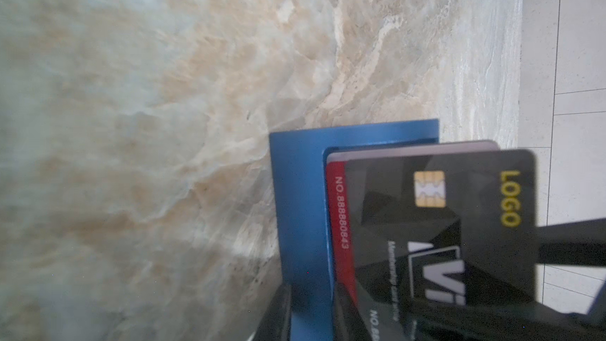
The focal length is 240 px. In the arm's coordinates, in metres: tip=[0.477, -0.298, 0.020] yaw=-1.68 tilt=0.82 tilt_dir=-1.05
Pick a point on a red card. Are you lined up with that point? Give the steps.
Red card: at (340, 220)
Spot straight below the gripper: (308, 295)
Gap right in the image: about 0.004 m
Gap up in the image: about 0.030 m
Image right, in the arm's axes = (cos(yaw), sin(yaw)) = (cos(-1.68), sin(-1.68)) = (-0.109, -0.994)
Image up, in the arm's axes = (-sin(yaw), cos(yaw)) = (0.994, -0.109)
Move = gap right * image right + gap up * image up = 0.004 * (-0.109, -0.994) + 0.030 * (0.994, -0.109) = (0.029, -0.007) m
Goal = tip + move = (0.477, -0.298) + (0.029, -0.007) = (0.506, -0.305) m
Distance to move = sqrt(0.029^2 + (-0.007)^2) = 0.030 m
Lined up (within 0.02 m)? 0.030 >= 0.02, so no
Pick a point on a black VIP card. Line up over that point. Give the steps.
Black VIP card: at (458, 227)
Spot straight below the gripper: (308, 295)
Gap right in the image: about 0.024 m
Gap up in the image: about 0.030 m
Image right, in the arm's axes = (cos(yaw), sin(yaw)) = (cos(-1.68), sin(-1.68)) = (-0.109, -0.994)
Image up, in the arm's axes = (-sin(yaw), cos(yaw)) = (0.994, -0.109)
Move = gap right * image right + gap up * image up = 0.024 * (-0.109, -0.994) + 0.030 * (0.994, -0.109) = (0.027, -0.027) m
Goal = tip + move = (0.477, -0.298) + (0.027, -0.027) = (0.504, -0.325) m
Distance to move = sqrt(0.027^2 + (-0.027)^2) = 0.038 m
Already lined up (within 0.02 m)? 0.038 >= 0.02, so no
